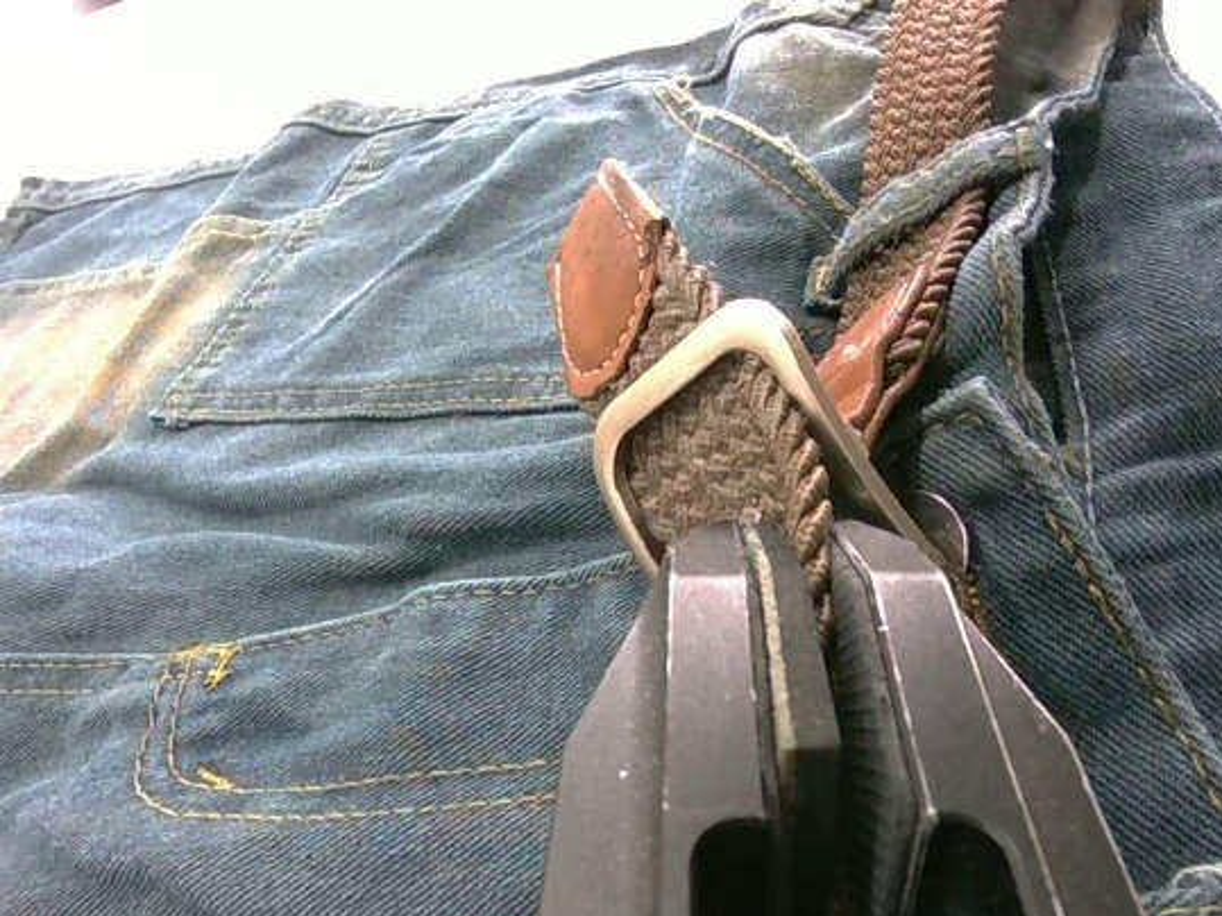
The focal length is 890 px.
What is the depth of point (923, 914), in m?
0.060
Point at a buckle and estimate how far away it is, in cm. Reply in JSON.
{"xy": [753, 327], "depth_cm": 10.1}
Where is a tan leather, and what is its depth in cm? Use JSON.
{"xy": [601, 270], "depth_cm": 13.0}
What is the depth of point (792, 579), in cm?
7.7
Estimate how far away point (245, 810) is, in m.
0.154
